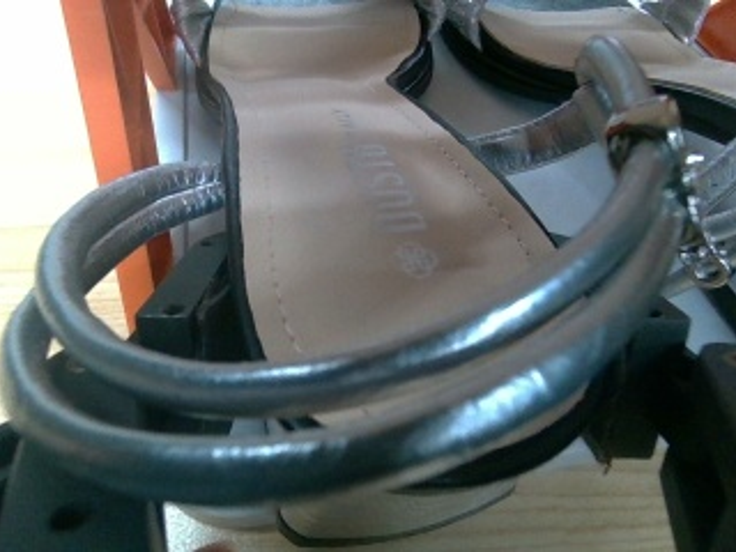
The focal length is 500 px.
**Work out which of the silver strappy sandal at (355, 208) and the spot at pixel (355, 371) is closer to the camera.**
spot at pixel (355, 371)

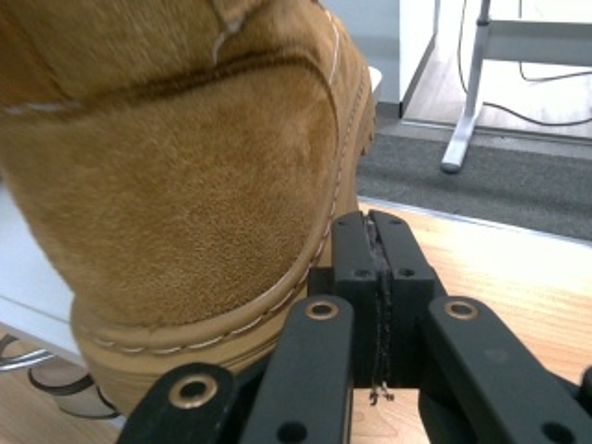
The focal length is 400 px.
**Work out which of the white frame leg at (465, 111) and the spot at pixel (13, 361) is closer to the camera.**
spot at pixel (13, 361)

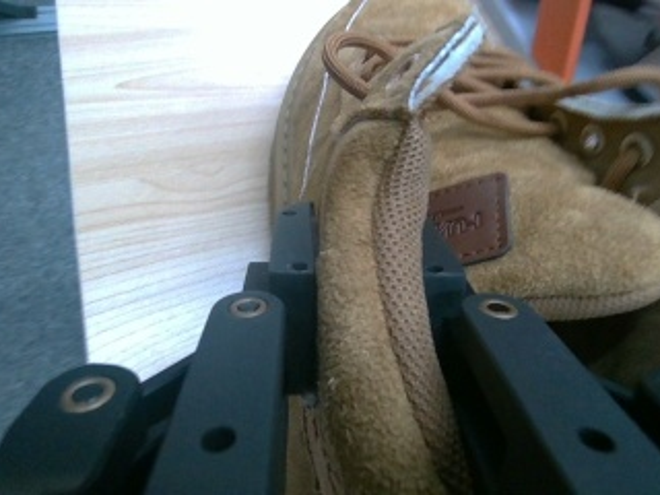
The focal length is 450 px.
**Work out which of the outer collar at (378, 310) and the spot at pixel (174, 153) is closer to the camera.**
outer collar at (378, 310)

